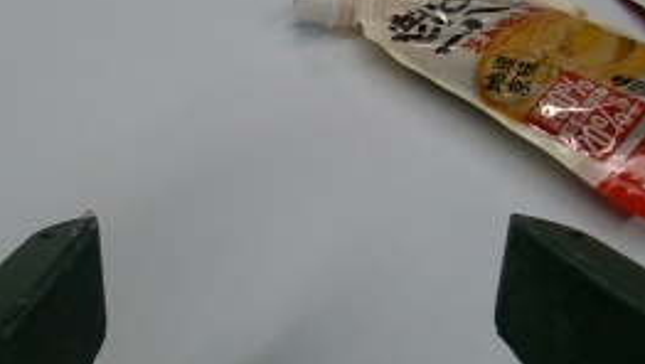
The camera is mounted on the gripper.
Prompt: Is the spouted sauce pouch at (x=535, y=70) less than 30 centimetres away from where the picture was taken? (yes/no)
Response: yes

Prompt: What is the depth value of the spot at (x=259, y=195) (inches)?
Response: approximately 7.4 inches

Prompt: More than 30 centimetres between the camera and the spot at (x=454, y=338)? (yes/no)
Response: no

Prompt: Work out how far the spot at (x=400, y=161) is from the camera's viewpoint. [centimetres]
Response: approximately 20.1 centimetres

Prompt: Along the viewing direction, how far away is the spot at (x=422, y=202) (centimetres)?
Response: approximately 19.0 centimetres

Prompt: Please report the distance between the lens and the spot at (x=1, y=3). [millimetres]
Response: approximately 255 millimetres

